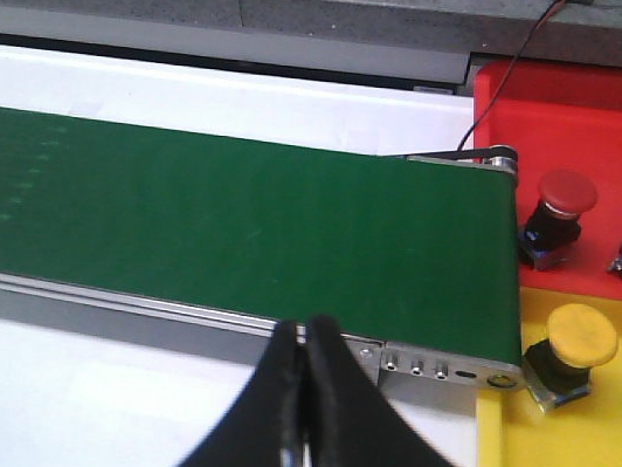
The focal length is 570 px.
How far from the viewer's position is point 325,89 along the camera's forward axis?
584 mm

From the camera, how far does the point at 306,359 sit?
0.313ft

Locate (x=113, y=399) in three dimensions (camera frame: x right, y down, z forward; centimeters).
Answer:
(-13.2, 11.1, 39.1)

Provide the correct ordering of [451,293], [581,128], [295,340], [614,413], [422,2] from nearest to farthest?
[295,340]
[451,293]
[614,413]
[422,2]
[581,128]

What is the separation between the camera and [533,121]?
54.7 cm

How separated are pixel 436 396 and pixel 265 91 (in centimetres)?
34.2

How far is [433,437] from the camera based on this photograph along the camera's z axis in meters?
0.37

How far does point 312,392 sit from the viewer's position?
90 millimetres

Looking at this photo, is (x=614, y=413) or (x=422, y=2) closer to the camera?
(x=614, y=413)

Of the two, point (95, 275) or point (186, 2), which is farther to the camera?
point (186, 2)

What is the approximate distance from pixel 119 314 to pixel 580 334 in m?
0.31

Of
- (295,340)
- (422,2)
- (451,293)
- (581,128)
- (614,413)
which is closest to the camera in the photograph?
(295,340)

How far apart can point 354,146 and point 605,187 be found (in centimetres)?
21.5

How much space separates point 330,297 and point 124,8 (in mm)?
385

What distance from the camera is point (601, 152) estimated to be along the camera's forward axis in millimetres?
520

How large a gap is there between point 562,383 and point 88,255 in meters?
0.31

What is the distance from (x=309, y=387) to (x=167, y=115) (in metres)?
0.51

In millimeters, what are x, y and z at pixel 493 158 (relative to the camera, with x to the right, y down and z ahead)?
(135, -55, 427)

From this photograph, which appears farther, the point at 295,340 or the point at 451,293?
the point at 451,293

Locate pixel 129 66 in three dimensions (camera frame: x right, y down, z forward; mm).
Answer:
(-196, -180, 612)

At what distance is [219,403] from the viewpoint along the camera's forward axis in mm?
389

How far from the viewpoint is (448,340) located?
0.34 metres

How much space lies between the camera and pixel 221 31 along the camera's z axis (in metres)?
0.57
